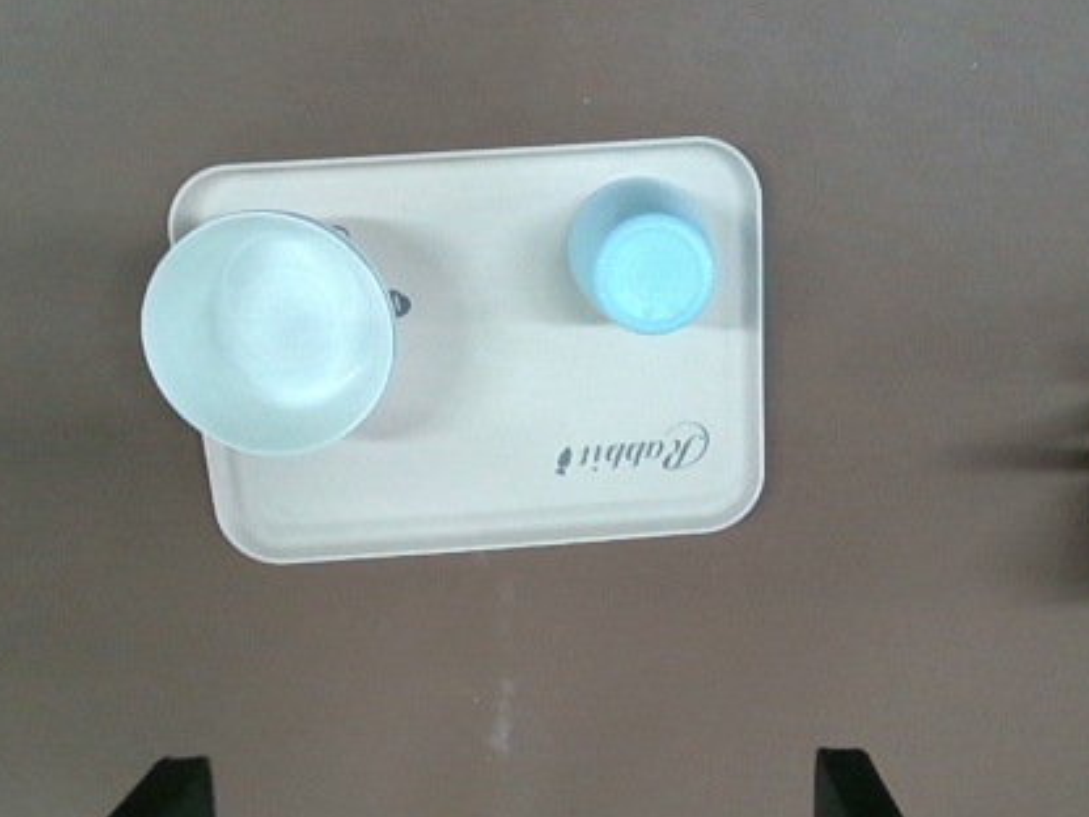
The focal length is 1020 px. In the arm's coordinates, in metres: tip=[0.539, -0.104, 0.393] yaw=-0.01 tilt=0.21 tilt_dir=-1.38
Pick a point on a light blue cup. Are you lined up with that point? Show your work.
Light blue cup: at (642, 260)
Spot straight below the gripper: (532, 290)
Gap right in the picture ≈ 0.051 m
Gap up in the picture ≈ 0.030 m
Picture right, in the arm's axes = (cos(yaw), sin(yaw)) = (cos(-0.01), sin(-0.01)) = (1.000, -0.010)
Picture up, in the arm's axes = (-sin(yaw), cos(yaw)) = (0.010, 1.000)
Move = gap right × picture right + gap up × picture up = 0.051 × (1.000, -0.010) + 0.030 × (0.010, 1.000) = (0.051, 0.029) m
New position = tip + move = (0.539, -0.104) + (0.051, 0.029) = (0.590, -0.075) m
Length of the move = √(0.051² + 0.029²) = 0.059 m
Lined up (within 0.02 m)? 0.059 ≥ 0.02, so no
